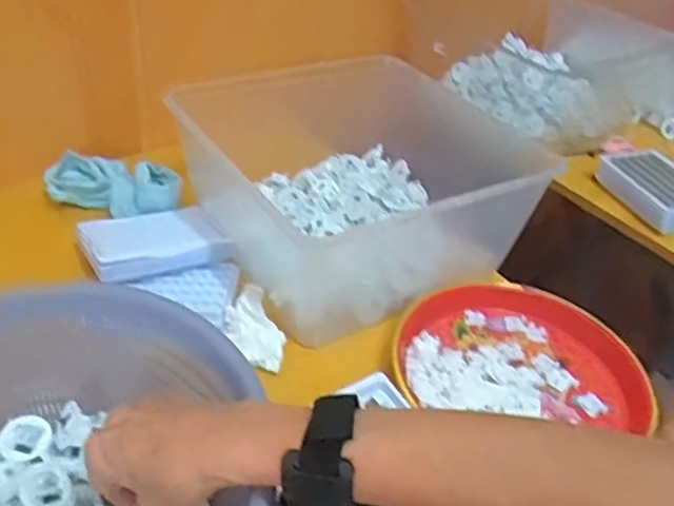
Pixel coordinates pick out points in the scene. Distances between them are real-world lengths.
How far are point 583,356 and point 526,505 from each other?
1.214 feet

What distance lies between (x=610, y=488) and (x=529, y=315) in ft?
1.266

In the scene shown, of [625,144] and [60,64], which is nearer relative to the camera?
[60,64]

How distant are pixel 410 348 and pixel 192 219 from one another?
0.265m

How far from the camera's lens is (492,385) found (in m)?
0.556

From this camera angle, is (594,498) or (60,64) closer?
(594,498)

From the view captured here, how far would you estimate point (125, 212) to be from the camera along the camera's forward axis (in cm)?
69.0

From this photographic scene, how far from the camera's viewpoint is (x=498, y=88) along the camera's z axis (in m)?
0.962

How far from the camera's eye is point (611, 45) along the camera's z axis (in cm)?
103.3

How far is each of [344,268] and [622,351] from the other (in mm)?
269

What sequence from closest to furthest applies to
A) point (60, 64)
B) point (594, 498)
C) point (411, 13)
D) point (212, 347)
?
point (594, 498)
point (212, 347)
point (60, 64)
point (411, 13)

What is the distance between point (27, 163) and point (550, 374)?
0.603m

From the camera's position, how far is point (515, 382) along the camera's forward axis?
0.566m

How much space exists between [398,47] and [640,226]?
0.424 metres

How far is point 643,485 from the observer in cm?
25.9

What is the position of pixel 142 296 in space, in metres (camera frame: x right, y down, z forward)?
(-0.137, 0.031, 0.452)

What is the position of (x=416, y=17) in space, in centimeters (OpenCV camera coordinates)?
(11.3, -33.5, 91.5)

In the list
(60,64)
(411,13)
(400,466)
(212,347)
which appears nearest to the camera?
(400,466)

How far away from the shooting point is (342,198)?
2.285 ft

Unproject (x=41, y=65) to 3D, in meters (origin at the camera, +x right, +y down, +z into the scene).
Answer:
(-0.325, -0.206, 0.708)

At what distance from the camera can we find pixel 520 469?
0.909ft

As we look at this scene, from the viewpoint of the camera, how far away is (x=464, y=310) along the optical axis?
25.19 inches

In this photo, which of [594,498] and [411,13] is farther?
[411,13]
